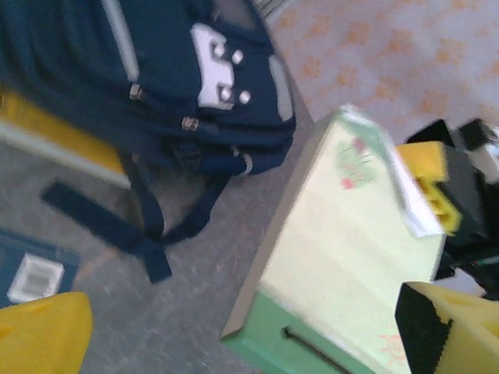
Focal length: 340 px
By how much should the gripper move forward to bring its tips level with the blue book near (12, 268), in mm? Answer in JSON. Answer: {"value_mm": 125}
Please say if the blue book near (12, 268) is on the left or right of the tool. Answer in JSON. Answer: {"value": "left"}
